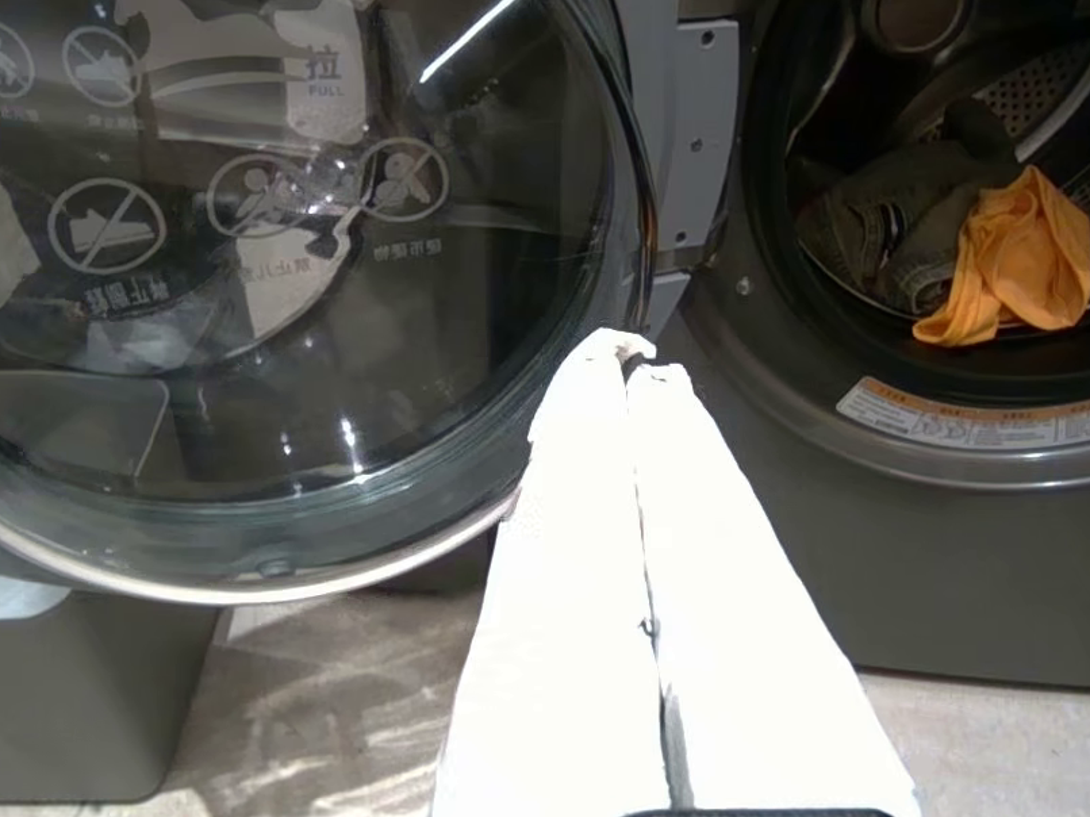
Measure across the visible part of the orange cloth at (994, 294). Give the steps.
Real span ≈ 15.7 cm
Endpoints: (948, 345), (1075, 207)
Span in pixels = sqrt((1075 - 948)^2 + (345 - 207)^2) = 188 px
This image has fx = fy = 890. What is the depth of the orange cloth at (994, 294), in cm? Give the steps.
Distance from the camera = focal length * real span / span in pixels = 890 * 15.7 / 188 = 74.3 cm
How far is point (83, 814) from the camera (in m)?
0.808
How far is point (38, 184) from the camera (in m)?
0.409
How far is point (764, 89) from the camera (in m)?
0.572
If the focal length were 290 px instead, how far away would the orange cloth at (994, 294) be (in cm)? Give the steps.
Distance from the camera = focal length * real span / span in pixels = 290 * 15.7 / 188 = 24.2 cm
